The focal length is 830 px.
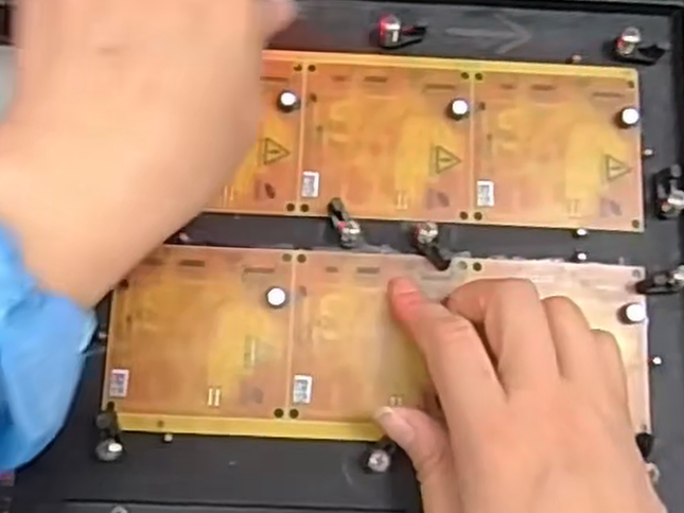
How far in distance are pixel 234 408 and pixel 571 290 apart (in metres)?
0.142

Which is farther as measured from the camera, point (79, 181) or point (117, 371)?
point (117, 371)

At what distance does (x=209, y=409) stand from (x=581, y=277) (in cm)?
15.9

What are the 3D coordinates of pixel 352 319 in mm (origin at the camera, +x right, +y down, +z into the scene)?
(4, 25, 334)

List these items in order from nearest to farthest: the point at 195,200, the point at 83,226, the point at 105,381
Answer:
the point at 83,226 < the point at 195,200 < the point at 105,381

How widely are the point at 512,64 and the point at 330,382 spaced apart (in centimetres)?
15.5

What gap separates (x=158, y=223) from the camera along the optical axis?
0.250 meters

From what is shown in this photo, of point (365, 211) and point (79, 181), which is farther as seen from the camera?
point (365, 211)

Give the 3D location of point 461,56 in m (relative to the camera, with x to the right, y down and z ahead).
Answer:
(0.051, -0.086, 0.356)

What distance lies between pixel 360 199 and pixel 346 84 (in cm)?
5.0

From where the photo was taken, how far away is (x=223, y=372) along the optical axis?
1.076 feet

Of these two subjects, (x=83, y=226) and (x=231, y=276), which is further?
(x=231, y=276)

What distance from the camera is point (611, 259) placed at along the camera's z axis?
0.345 metres

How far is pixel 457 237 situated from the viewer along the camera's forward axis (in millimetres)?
342

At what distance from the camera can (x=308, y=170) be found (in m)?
0.343

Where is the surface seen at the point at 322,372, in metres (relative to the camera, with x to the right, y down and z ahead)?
(-0.008, 0.046, 0.330)

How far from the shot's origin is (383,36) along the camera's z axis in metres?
0.347

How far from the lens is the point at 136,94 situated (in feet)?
0.783

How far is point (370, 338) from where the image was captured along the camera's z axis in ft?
1.090

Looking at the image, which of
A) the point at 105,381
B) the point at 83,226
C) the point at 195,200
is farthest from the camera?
the point at 105,381

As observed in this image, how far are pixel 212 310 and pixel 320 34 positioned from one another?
0.127m

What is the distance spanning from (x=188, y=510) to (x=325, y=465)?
0.055m

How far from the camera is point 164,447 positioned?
322 millimetres
